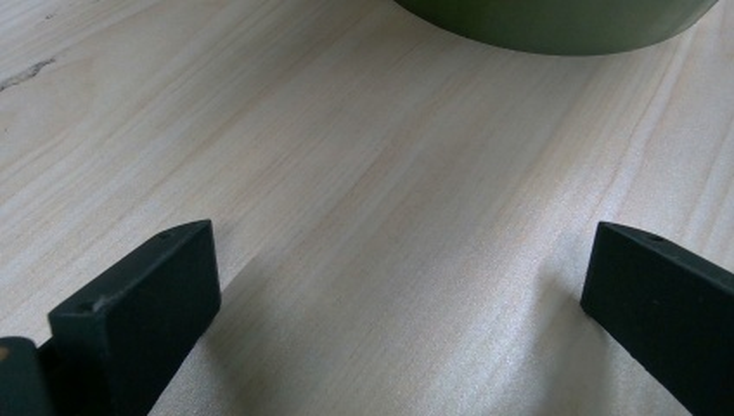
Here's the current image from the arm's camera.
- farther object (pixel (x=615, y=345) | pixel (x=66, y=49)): Pixel (x=66, y=49)
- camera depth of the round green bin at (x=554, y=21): 119mm
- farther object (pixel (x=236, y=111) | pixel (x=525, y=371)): Pixel (x=236, y=111)
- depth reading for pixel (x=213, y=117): 124mm
